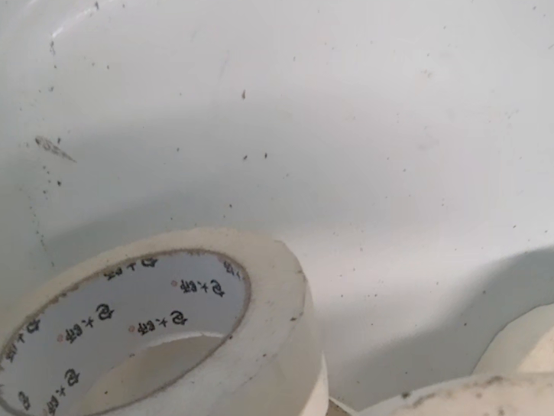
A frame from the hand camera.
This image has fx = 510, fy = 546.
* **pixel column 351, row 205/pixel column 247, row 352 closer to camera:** Pixel column 247, row 352.
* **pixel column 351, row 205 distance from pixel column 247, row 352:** 10.9 cm.
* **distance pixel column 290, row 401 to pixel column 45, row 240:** 13.8 cm.
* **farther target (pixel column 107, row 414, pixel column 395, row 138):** Pixel column 395, row 138.
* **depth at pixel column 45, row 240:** 22.1 cm.
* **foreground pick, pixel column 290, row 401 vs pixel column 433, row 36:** Pixel column 290, row 401.
